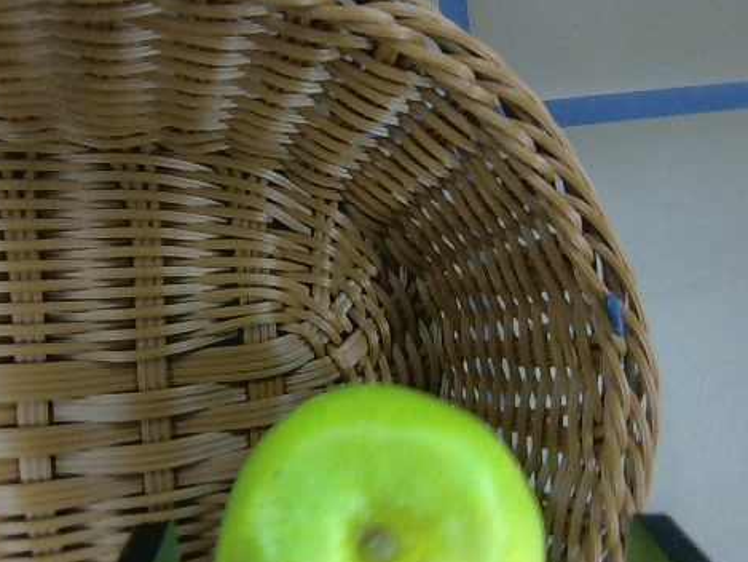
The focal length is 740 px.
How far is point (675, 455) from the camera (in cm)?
28.8
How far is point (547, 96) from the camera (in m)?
0.261
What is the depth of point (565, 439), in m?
0.205
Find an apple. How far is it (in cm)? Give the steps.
Location: (383, 529)
Edge pixels: (224, 516), (541, 516)
Apparent span = 541 - 224 = 317 px
Real span ~ 8.2 cm
Depth = focal length * real span / apparent span = 740 * 8.2 / 317 = 19.1 cm
